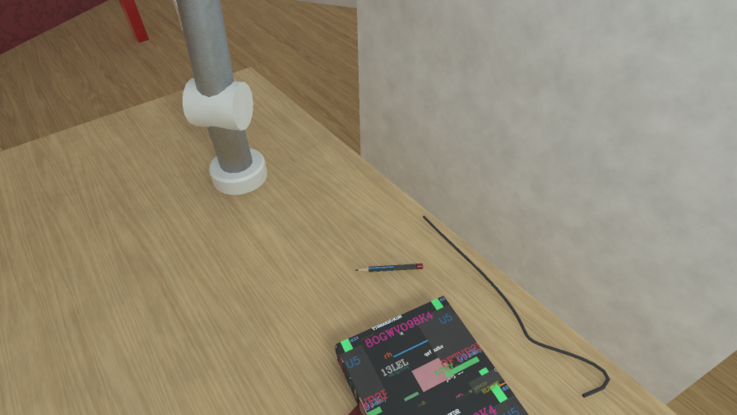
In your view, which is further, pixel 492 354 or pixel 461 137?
pixel 461 137

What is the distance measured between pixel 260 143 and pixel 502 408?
23.91 inches

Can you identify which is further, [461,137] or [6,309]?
[461,137]

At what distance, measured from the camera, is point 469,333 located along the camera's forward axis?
0.506 m

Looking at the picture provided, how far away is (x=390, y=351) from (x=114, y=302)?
37.8 cm

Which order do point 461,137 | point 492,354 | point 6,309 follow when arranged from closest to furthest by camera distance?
1. point 492,354
2. point 6,309
3. point 461,137

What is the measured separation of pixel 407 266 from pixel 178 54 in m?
2.521

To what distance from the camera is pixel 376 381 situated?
467 mm

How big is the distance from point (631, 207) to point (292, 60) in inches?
85.17

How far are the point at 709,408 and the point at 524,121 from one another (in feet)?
3.166

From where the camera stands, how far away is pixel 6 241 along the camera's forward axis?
65.6 centimetres

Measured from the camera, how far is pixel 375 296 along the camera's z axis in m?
0.583

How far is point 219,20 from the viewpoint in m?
0.567

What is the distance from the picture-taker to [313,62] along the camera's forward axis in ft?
8.251

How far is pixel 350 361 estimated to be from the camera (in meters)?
0.483

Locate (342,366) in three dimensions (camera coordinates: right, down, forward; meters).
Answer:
(-0.030, 0.183, 0.496)

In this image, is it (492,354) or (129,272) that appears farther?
(129,272)

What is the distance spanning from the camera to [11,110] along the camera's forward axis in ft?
7.146

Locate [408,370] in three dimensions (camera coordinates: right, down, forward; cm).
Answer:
(4.4, 17.9, 47.6)

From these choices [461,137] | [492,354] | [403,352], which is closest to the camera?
[403,352]

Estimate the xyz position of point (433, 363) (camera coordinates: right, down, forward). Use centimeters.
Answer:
(7.2, 17.4, 48.1)

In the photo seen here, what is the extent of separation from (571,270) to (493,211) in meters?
0.224

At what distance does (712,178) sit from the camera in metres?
0.643
